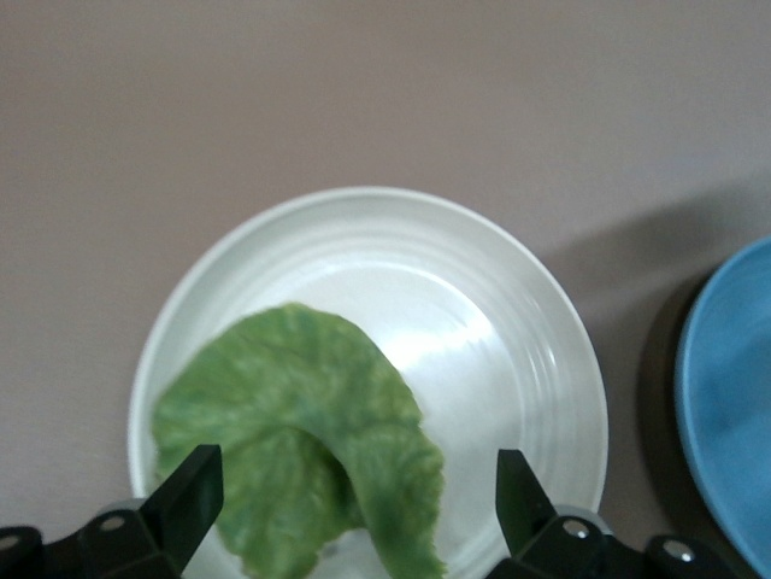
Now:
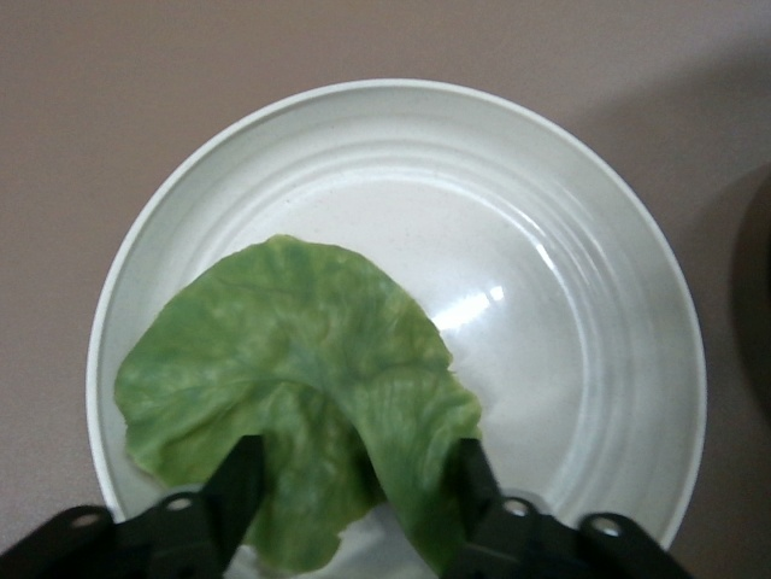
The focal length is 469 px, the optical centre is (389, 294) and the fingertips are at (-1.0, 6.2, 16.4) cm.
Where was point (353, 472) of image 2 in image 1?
[334, 503]
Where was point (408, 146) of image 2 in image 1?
[404, 240]
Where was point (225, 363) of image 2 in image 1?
[244, 408]
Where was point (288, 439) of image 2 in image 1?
[286, 475]
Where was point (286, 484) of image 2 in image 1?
[281, 511]
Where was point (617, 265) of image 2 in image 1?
[555, 356]
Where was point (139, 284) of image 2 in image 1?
[177, 334]
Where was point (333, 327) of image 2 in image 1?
[332, 386]
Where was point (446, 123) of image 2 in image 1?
[435, 226]
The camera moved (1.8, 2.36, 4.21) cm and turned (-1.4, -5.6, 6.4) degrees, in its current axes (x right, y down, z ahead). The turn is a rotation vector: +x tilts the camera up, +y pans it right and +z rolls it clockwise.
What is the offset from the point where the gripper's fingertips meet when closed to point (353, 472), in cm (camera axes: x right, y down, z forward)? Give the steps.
In image 1: (334, 503)
Lens distortion: small
With the camera's turn undone = (334, 503) rotated by (1.4, 5.6, -6.4) degrees = (403, 491)
Disparity in x = 403 - 353 = 50 px
Pixels from centre = 403 - 389 = 14 px
Depth = (focal length * move right - pixels from centre * move ahead) / disparity = (469 * 1.8 - 14 * 4.21) / 50 = (844.2 - 58.94) / 50 = 785.26 / 50 = 15.7 cm
Right of the camera = (x - centre x) * depth / focal length = (353 - 389) * 15.7 / 469 = -1.2 cm
Down from the camera = (y - centre y) * depth / focal length = (472 - 294) * 15.7 / 469 = 6.0 cm
Offset = (right, down, depth) - fingertips = (-1.2, 6.0, 15.7) - (-1.0, 6.2, 16.4) = (-0.2, -0.2, -0.7) cm
Would closing now pinch that exact spot? yes
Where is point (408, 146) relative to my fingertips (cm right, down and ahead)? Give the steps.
In image 1: (404, 240)
Lens distortion: small
With the camera's turn undone = (404, 240) rotated by (1.4, 5.6, -6.4) degrees = (443, 224)
Disparity in y = 224 - 146 = 78 px
Pixels from centre = 224 - 294 = -70 px
Depth = (focal length * move down - pixels from centre * move ahead) / disparity = (469 * 2.36 - (-70) * 4.21) / 78 = (1106.84 - (-294.7)) / 78 = 1401.54 / 78 = 18.0 cm
Right of the camera = (x - centre x) * depth / focal length = (408 - 389) * 18.0 / 469 = 0.7 cm
Down from the camera = (y - centre y) * depth / focal length = (146 - 294) * 18.0 / 469 = -5.7 cm
Offset = (right, down, depth) - fingertips = (0.7, -5.7, 18.0) - (-1.0, 6.2, 16.4) = (1.7, -11.9, 1.6) cm
Would closing now pinch that exact spot? no
